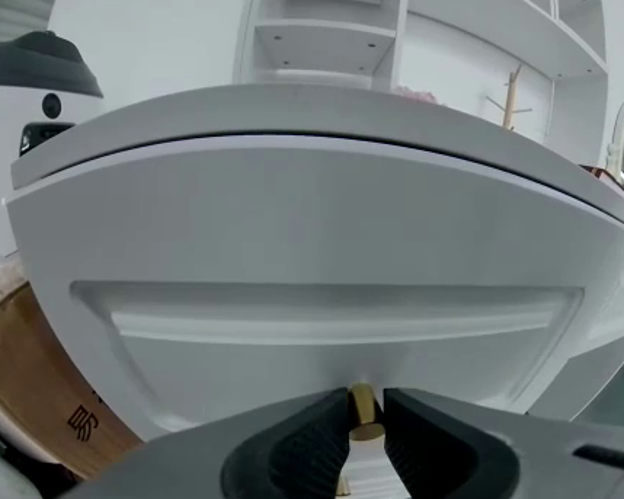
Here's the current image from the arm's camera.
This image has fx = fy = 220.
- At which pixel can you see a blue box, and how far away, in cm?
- There isn't a blue box in this view.
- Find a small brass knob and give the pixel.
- [364, 403]
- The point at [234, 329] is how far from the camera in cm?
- ~8.8 cm
